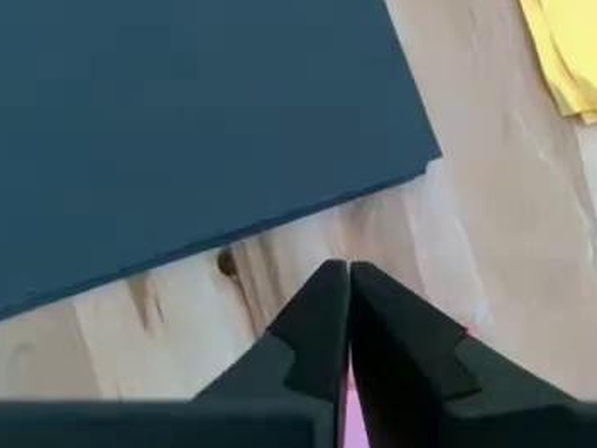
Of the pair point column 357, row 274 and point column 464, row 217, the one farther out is point column 464, row 217.
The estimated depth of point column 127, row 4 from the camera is 7.0 inches.
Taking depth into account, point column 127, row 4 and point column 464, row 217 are 5.3 inches apart.
